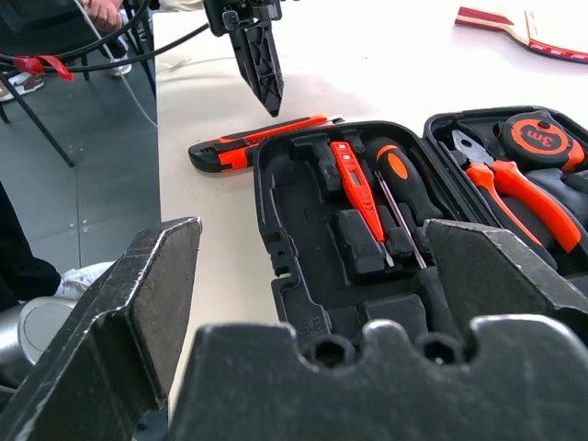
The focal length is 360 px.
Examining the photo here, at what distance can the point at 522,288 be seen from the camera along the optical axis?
0.064 metres

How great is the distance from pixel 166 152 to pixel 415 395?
324mm

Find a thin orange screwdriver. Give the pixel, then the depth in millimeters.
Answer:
[354, 185], 270 millimeters

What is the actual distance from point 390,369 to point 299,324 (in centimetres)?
16.0

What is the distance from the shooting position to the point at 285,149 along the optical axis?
30.3cm

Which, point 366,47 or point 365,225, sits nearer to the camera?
point 365,225

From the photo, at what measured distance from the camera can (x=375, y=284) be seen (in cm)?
22.8

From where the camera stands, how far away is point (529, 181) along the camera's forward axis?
0.878ft

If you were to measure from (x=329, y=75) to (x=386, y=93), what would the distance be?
7.1 centimetres

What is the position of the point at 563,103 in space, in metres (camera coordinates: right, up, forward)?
(0.264, 0.110, 0.353)

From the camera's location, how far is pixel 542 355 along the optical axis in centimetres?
4.7

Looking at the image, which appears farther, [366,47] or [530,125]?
[366,47]

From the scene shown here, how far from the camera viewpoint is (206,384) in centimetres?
4.4

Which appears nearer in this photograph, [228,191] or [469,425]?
[469,425]

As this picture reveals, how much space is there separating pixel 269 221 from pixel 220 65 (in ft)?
0.862

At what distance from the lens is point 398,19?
0.479 m

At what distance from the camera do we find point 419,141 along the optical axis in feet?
0.958

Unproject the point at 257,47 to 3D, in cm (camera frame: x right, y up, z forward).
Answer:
(-2.7, 13.8, 29.7)
